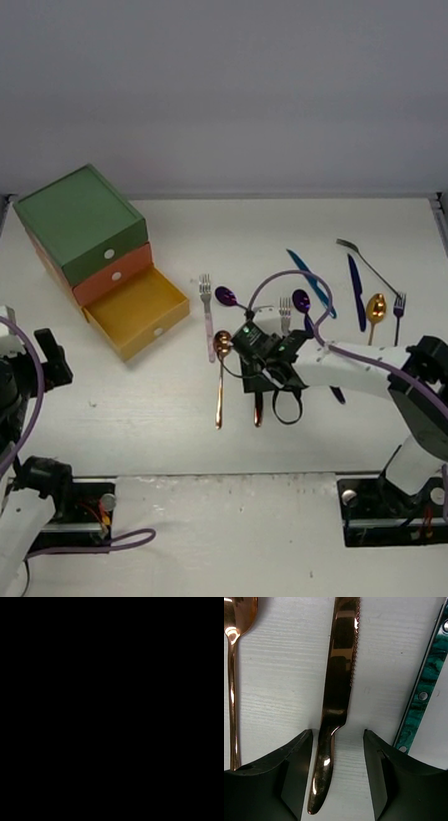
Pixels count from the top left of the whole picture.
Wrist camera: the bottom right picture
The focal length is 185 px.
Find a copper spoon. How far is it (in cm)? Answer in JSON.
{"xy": [232, 625], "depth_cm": 11.8}
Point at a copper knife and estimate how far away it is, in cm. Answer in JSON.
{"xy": [340, 667], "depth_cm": 13.0}
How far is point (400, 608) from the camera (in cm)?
11.7
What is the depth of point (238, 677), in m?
0.14
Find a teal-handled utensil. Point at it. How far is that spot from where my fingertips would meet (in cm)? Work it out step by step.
Where the fingertips would meet: at (337, 733), depth ≈ 14.9 cm
Teal-handled utensil: at (427, 686), depth ≈ 12.5 cm
Forward = object depth − fingertip depth = 12.5 − 14.9 = -2.4 cm
Right of the fingertips ≈ 6.2 cm
Down from the fingertips ≈ -3.6 cm
Straight-line distance = √(forward² + right² + down²) = √((-2.4)² + 6.2² + (-3.6)²) = 7.6 cm
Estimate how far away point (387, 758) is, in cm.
8.6
